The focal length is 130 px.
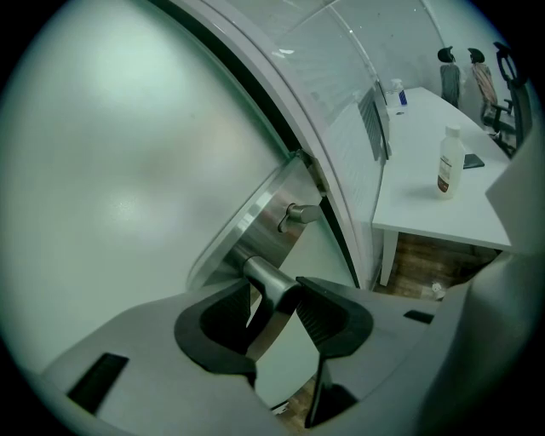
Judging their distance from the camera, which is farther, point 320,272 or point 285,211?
point 320,272

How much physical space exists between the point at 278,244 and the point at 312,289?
57 mm

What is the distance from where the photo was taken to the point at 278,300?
0.093 meters

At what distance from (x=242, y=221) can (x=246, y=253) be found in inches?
1.21

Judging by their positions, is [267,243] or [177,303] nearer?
[177,303]

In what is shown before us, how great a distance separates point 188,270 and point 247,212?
0.082 meters

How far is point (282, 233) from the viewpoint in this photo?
0.133 meters

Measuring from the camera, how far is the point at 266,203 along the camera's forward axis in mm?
123

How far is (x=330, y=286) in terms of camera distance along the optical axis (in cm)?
8.3

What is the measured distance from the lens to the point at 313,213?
132 millimetres

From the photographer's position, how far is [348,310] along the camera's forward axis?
0.179 ft

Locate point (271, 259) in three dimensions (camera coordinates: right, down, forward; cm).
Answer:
(-0.2, 4.4, 13.1)

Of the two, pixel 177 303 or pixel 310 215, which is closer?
pixel 177 303

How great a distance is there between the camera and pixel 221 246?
11.3 cm

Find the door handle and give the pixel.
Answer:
[265, 277]

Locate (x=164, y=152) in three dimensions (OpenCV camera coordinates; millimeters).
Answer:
(-80, -48, 72)

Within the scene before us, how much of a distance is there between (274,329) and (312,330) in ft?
0.109

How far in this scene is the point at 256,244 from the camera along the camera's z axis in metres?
0.124
